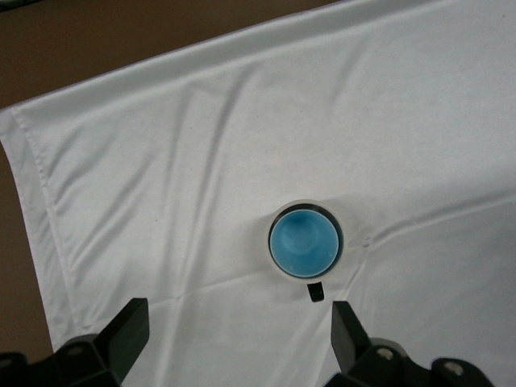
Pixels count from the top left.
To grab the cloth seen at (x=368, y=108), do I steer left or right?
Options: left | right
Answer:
right
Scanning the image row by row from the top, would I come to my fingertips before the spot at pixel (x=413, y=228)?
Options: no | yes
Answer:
no
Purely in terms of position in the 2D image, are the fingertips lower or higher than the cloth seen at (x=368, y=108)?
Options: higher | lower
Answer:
lower
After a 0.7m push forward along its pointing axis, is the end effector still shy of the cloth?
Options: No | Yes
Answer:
No
